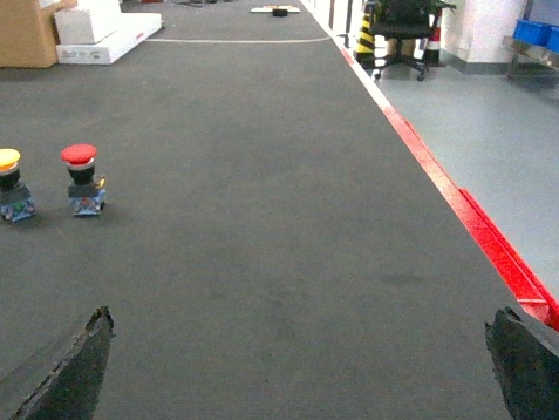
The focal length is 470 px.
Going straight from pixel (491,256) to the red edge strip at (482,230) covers 5.4 centimetres.
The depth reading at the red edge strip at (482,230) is 56.1 centimetres.
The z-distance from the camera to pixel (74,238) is 50.5 centimetres.
